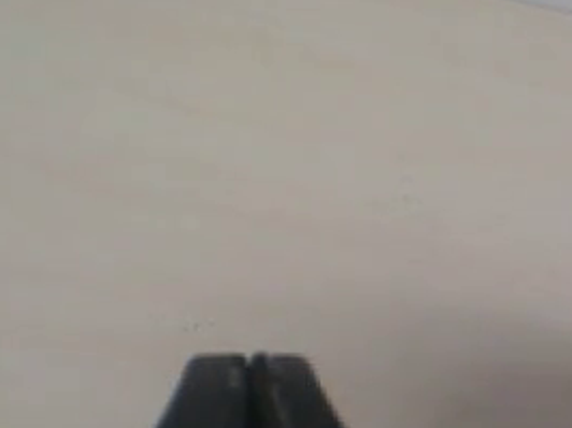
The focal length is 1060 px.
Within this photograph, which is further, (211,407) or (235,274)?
(235,274)

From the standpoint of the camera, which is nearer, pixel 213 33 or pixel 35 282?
pixel 35 282

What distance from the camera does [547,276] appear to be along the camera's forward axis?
455mm

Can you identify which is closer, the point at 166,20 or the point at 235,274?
the point at 235,274

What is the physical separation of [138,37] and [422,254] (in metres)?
0.19

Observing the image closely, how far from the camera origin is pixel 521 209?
1.605ft

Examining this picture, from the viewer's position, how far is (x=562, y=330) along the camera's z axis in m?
0.43

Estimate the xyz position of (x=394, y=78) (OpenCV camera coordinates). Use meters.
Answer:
(0.058, -0.072, 0.561)

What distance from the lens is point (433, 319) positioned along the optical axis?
416 millimetres

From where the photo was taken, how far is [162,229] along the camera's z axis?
42.2 cm

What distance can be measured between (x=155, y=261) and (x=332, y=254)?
0.242 feet

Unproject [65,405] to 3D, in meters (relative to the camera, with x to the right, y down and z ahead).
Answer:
(-0.071, 0.061, 0.343)

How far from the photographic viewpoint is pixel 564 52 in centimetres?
62.8

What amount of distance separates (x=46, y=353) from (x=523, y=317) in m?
0.19

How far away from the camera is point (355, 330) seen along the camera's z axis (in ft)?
1.32

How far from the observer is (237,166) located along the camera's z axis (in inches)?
18.38

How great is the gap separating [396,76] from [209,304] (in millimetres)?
218

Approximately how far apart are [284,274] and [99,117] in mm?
121

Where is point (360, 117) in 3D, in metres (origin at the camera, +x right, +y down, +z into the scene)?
(0.037, -0.048, 0.522)

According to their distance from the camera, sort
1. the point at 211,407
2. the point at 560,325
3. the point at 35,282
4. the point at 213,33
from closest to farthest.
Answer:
the point at 211,407
the point at 35,282
the point at 560,325
the point at 213,33

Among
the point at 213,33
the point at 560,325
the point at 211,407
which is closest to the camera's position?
the point at 211,407

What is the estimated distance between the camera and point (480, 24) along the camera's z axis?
0.64 m

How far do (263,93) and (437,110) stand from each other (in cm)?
9.2
